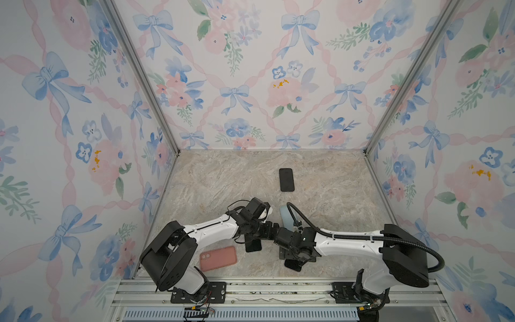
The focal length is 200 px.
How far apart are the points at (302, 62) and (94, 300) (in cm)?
118.7
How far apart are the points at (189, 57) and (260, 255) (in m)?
0.90
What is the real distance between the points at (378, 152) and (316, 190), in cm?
48.1
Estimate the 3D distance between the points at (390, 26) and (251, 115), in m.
0.68
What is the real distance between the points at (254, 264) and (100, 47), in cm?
96.8
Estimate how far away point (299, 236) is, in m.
0.66
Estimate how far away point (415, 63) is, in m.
0.85
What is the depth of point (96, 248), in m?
0.66
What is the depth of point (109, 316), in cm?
71.5
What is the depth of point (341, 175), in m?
1.12
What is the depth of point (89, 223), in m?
0.63
